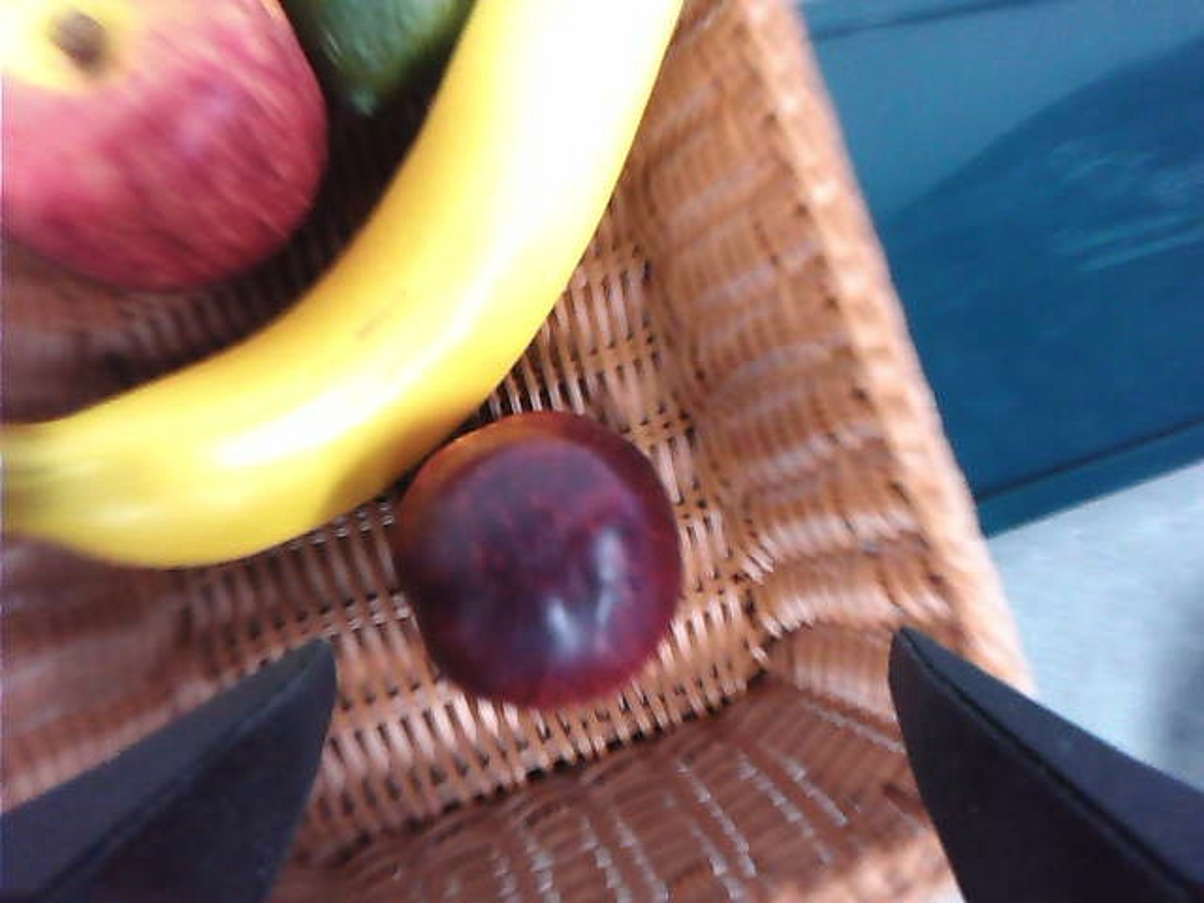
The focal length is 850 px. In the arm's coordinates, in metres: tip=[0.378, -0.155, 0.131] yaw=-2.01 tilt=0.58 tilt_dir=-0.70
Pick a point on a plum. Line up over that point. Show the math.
Plum: at (540, 557)
Going straight down, the gripper lands at: (591, 652)
Offset right in the picture ≈ -0.010 m
Offset up in the picture ≈ 0.017 m
Picture right, in the arm's axes = (cos(yaw), sin(yaw)) = (cos(-2.01), sin(-2.01)) = (-0.425, -0.905)
Picture up, in the arm's axes = (-sin(yaw), cos(yaw)) = (0.905, -0.425)
Move = offset right × picture right + offset up × picture up = -0.010 × (-0.425, -0.905) + 0.017 × (0.905, -0.425) = (0.020, 0.002) m
Goal = tip + move = (0.378, -0.155) + (0.020, 0.002) = (0.398, -0.153) m
Length of the move = √(0.020² + 0.002²) = 0.02010 m
Lined up before moving (within 0.02 m)? 0.02010 ≥ 0.02, so no
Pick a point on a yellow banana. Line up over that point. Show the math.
Yellow banana: at (360, 360)
Going straight down, the gripper lands at: (591, 652)
Offset right in the picture ≈ -0.045 m
Offset up in the picture ≈ 0.056 m
Picture right, in the arm's axes = (cos(yaw), sin(yaw)) = (cos(-2.01), sin(-2.01)) = (-0.425, -0.905)
Picture up, in the arm's axes = (-sin(yaw), cos(yaw)) = (0.905, -0.425)
Move = offset right × picture right + offset up × picture up = -0.045 × (-0.425, -0.905) + 0.056 × (0.905, -0.425) = (0.070, 0.017) m
Goal = tip + move = (0.378, -0.155) + (0.070, 0.017) = (0.448, -0.138) m
Length of the move = √(0.070² + 0.017²) = 0.072 m
Lined up before moving (within 0.02 m)? 0.072 ≥ 0.02, so no
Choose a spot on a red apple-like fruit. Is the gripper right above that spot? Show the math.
Red apple-like fruit: at (160, 142)
Going straight down, the gripper lands at: (591, 652)
Offset right in the picture ≈ -0.077 m
Offset up in the picture ≈ 0.087 m
Picture right, in the arm's axes = (cos(yaw), sin(yaw)) = (cos(-2.01), sin(-2.01)) = (-0.425, -0.905)
Picture up, in the arm's axes = (-sin(yaw), cos(yaw)) = (0.905, -0.425)
Move = offset right × picture right + offset up × picture up = -0.077 × (-0.425, -0.905) + 0.087 × (0.905, -0.425) = (0.111, 0.033) m
Goal = tip + move = (0.378, -0.155) + (0.111, 0.033) = (0.489, -0.122) m
Length of the move = √(0.111² + 0.033²) = 0.116 m
Lined up (within 0.02 m)? 0.116 ≥ 0.02, so no
